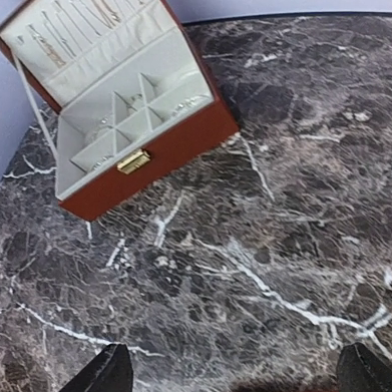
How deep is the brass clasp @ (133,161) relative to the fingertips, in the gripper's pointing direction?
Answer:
About 27.8 centimeters.
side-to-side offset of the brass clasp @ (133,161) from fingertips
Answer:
Left: 11.0 centimeters.
